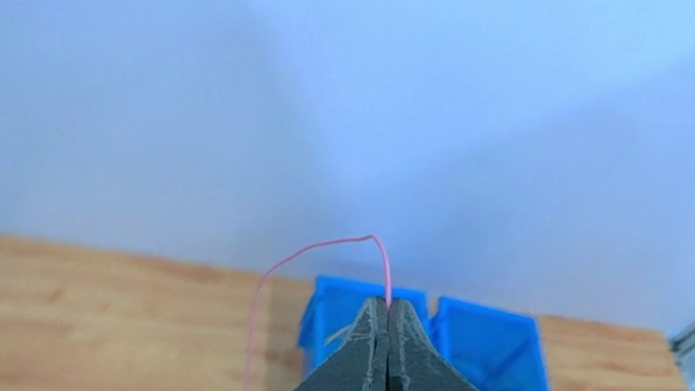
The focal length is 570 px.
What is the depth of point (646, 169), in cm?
74.4
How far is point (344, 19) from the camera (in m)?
0.552
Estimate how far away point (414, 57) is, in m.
0.591
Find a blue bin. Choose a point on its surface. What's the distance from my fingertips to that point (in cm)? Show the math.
Where the fingertips would meet: at (388, 312), depth ≈ 14.9 cm
Blue bin: at (487, 338), depth ≈ 83.4 cm
Ahead = object depth − fingertip depth = 83.4 − 14.9 = 68.5 cm
Right of the fingertips ≈ 13.9 cm
Down from the fingertips ≈ 12.4 cm
Distance = √(ahead² + right² + down²) = √(68.5² + 13.9² + 12.4²) = 71.0 cm
